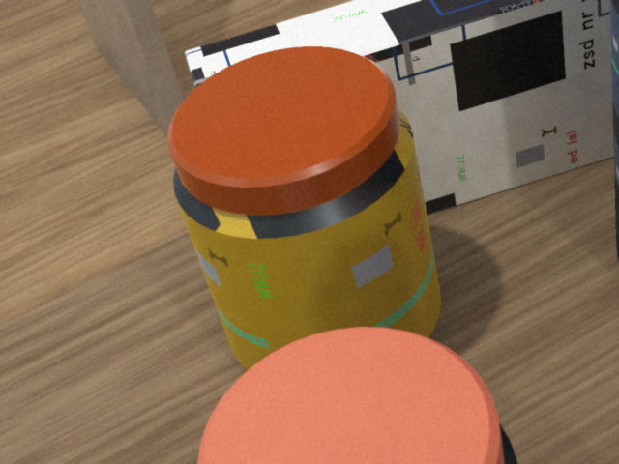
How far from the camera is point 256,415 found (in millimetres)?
247

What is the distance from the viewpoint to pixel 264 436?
0.793 feet

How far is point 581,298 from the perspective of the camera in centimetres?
40.3

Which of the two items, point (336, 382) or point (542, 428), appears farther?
point (542, 428)

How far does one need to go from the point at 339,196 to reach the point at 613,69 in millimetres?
101

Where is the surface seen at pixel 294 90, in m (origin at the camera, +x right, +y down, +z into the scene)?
(-0.005, -0.047, 0.362)

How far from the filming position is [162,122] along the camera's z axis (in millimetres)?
1784

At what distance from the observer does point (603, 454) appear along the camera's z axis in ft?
1.15

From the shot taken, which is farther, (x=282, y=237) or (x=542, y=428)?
(x=542, y=428)

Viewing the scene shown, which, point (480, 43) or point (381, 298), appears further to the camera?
point (480, 43)

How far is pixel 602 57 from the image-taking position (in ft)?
1.40

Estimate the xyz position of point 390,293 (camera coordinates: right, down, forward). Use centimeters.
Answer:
(2.7, 2.1, 36.7)

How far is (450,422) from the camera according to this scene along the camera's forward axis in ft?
0.77

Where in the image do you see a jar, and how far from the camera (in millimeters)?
(304, 199), 333 millimeters

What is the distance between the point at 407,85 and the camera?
1.355 feet

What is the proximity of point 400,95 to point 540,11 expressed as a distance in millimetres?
60

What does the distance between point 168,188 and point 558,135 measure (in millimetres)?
1301

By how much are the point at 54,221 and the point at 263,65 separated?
1.38 m
